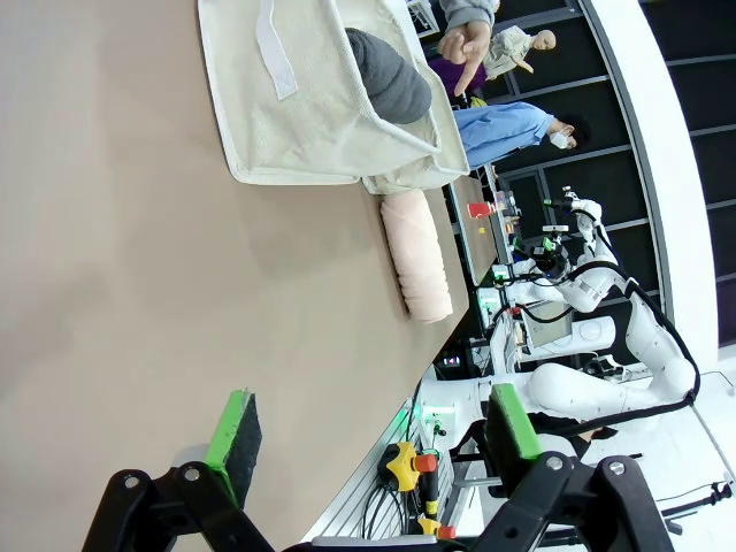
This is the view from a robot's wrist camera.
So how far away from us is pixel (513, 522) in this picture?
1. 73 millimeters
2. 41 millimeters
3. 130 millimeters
1
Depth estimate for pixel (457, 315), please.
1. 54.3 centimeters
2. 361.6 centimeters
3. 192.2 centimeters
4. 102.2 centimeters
4
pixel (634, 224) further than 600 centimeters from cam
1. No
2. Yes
1
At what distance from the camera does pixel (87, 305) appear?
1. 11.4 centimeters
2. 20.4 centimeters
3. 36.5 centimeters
2
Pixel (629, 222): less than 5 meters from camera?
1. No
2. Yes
2
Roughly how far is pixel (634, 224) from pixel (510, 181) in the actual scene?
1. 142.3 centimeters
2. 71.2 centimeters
1
